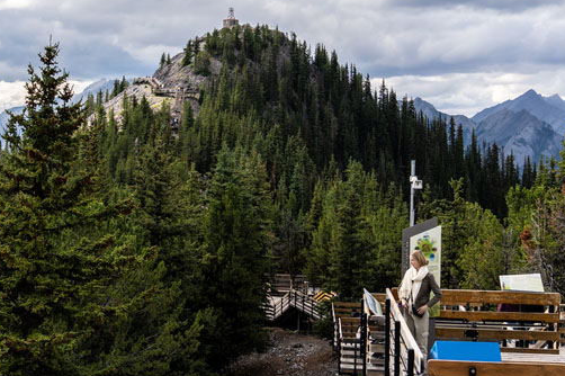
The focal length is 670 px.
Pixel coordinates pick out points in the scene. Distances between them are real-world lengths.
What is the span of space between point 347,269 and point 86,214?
1194 inches

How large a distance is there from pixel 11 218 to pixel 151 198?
19281 mm

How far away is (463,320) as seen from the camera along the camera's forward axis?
13.2m

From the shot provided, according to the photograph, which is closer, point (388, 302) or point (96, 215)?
point (388, 302)

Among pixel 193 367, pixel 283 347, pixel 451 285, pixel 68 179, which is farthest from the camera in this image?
pixel 451 285

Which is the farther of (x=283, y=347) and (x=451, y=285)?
(x=451, y=285)

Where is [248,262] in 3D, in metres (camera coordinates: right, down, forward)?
(-2.11, 4.57, 40.49)

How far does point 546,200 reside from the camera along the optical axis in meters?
55.6

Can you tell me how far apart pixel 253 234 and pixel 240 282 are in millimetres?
5303

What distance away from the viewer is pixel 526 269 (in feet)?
140

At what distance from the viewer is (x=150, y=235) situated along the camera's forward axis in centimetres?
3286

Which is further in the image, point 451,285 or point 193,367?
point 451,285

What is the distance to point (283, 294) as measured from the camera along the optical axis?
59.7m

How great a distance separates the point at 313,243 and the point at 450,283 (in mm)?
14460

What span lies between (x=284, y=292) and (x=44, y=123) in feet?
184

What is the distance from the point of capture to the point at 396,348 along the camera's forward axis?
10070 mm

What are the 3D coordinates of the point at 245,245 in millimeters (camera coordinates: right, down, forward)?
(-2233, 3510, 40182)

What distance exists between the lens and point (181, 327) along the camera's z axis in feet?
104

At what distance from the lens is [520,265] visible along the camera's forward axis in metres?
48.6

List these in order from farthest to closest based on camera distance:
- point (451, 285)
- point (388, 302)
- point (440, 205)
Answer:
point (440, 205)
point (451, 285)
point (388, 302)

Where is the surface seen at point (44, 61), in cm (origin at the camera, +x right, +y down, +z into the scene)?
(-543, -290, 1486)

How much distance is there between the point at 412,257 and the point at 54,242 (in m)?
8.56

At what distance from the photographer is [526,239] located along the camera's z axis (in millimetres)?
53904
